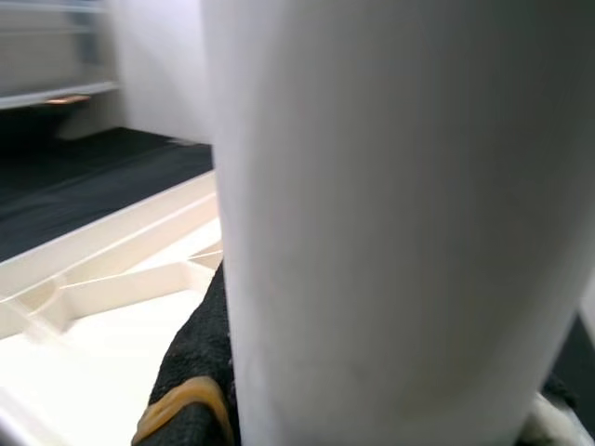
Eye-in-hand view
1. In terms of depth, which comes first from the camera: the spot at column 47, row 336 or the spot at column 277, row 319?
spot at column 277, row 319
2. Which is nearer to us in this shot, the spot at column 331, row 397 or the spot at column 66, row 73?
spot at column 331, row 397
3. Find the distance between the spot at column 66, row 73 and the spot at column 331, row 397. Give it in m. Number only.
0.938
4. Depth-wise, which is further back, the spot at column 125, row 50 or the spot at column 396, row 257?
spot at column 125, row 50
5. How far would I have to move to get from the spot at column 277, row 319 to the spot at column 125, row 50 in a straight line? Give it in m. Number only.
0.916
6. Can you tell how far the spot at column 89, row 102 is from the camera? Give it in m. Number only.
0.849
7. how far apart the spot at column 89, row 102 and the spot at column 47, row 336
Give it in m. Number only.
0.748
